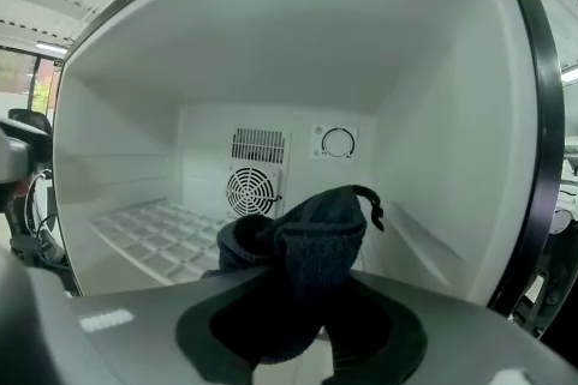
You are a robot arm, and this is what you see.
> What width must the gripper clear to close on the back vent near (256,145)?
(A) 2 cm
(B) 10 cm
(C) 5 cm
C
